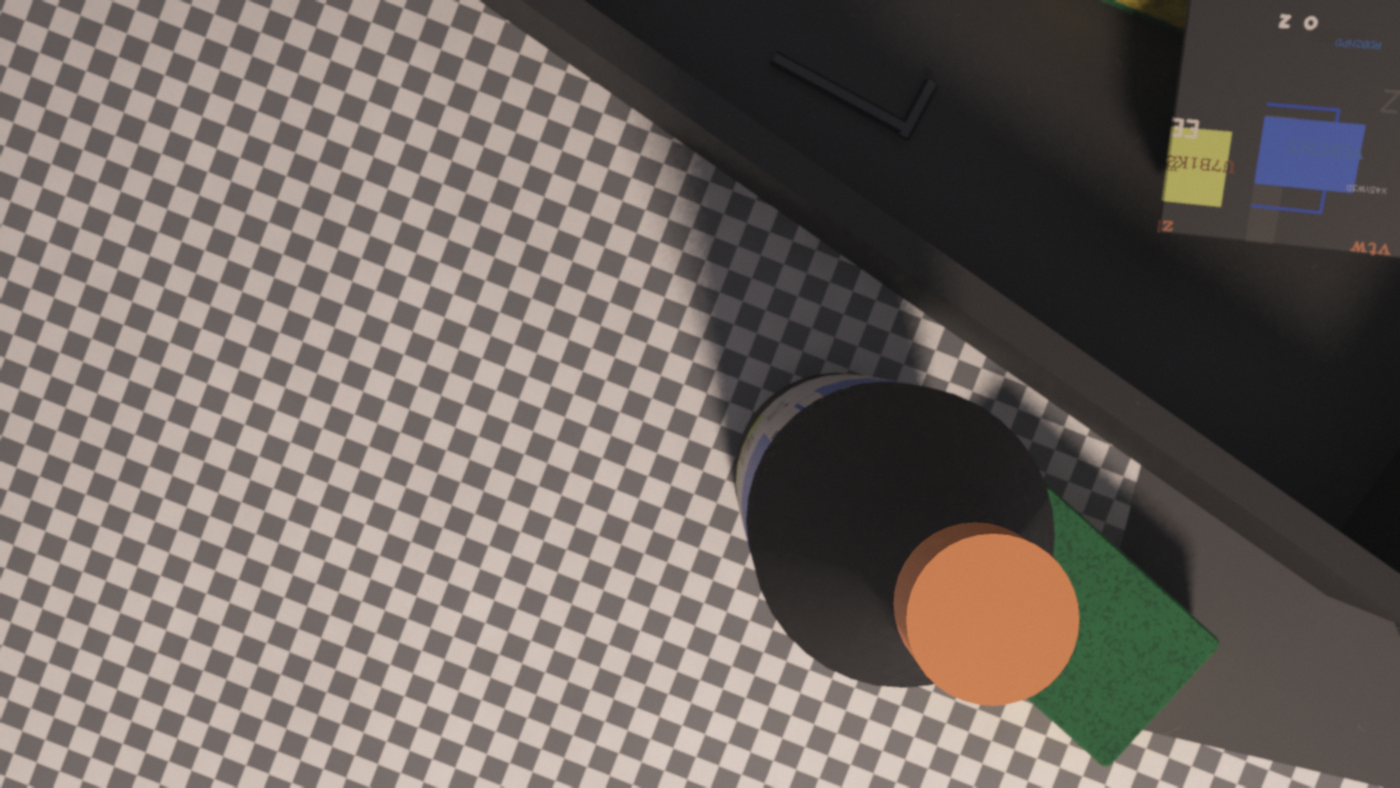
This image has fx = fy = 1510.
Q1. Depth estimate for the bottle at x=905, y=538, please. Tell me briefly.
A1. From the lens, the bottle at x=905, y=538 is about 11.6 inches away.

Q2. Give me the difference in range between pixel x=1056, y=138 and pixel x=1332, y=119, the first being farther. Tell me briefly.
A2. The depth gap between pixel x=1332, y=119 and the farther pixel x=1056, y=138 is 2.9 inches.

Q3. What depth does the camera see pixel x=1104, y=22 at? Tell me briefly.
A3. Pixel x=1104, y=22 is at a depth of 21.8 inches.

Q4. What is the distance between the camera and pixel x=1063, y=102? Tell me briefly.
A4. In this image, the depth of pixel x=1063, y=102 is roughly 21.8 inches.

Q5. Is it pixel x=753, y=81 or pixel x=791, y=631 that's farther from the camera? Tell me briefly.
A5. Of pixel x=753, y=81 and pixel x=791, y=631, the one farther from the camera is pixel x=753, y=81.

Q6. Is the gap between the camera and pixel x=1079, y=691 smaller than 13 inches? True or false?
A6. False.

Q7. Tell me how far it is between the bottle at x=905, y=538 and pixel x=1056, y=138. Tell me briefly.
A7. Measured in 3D, the distance from the bottle at x=905, y=538 to pixel x=1056, y=138 is 11.9 inches.

